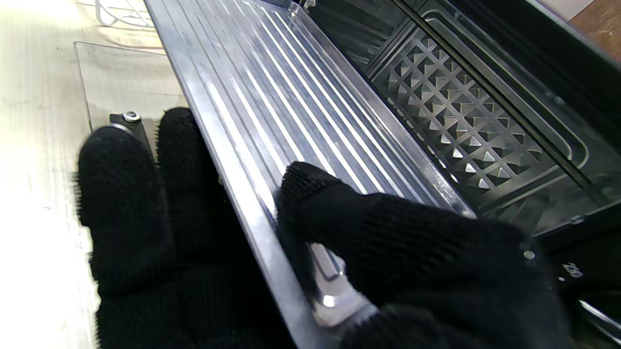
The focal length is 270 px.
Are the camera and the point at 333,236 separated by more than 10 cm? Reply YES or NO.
NO.
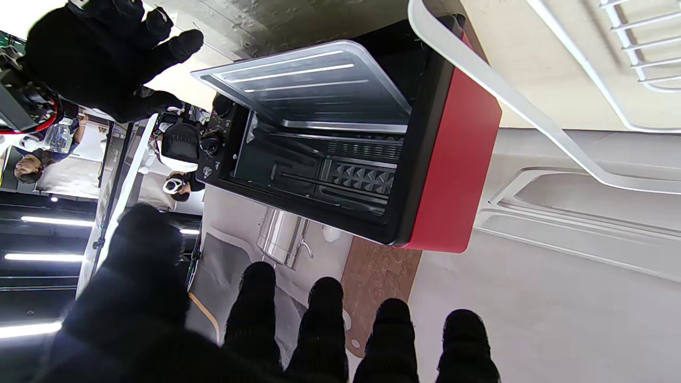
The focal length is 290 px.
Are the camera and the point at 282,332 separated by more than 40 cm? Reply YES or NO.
YES.
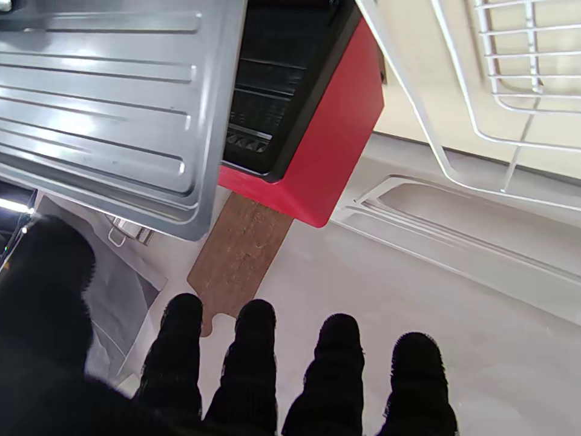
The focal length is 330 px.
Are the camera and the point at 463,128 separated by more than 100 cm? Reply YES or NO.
NO.
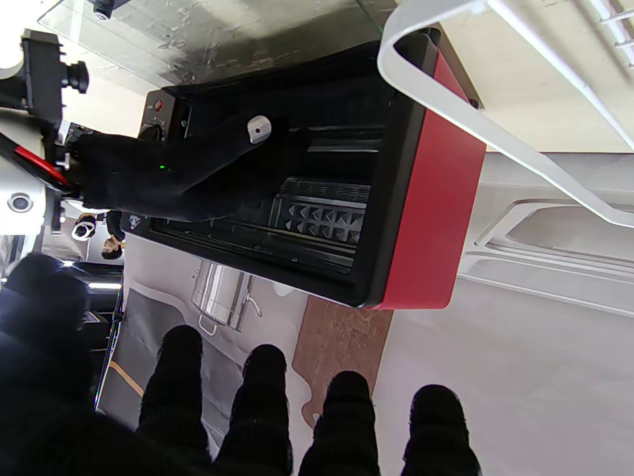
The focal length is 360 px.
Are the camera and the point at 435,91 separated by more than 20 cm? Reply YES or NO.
NO.
